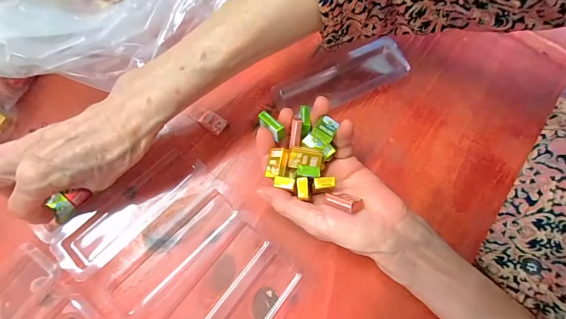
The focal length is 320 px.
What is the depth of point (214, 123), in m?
0.302
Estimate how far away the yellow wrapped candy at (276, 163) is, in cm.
26.0
